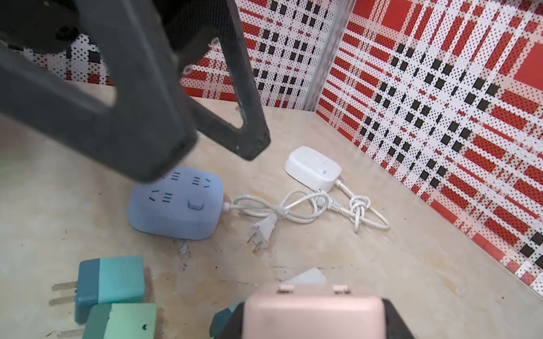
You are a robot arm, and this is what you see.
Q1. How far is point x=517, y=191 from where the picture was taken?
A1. About 52.7 centimeters from the camera.

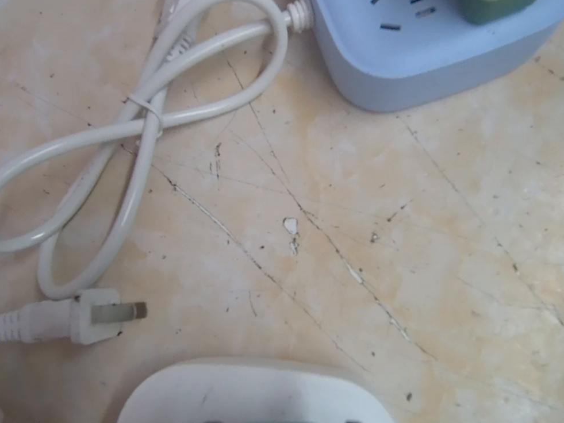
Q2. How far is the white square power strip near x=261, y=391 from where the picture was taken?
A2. About 12.4 centimeters from the camera.

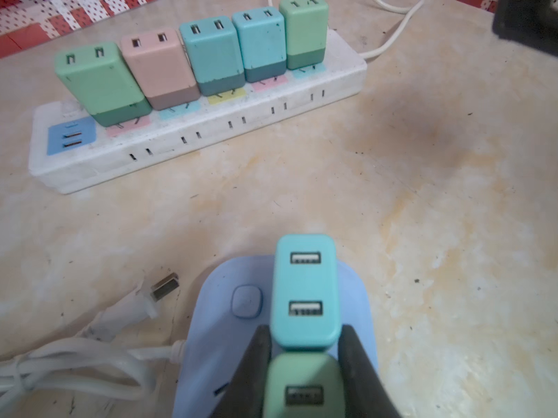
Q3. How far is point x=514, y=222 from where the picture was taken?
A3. About 17.0 centimeters from the camera.

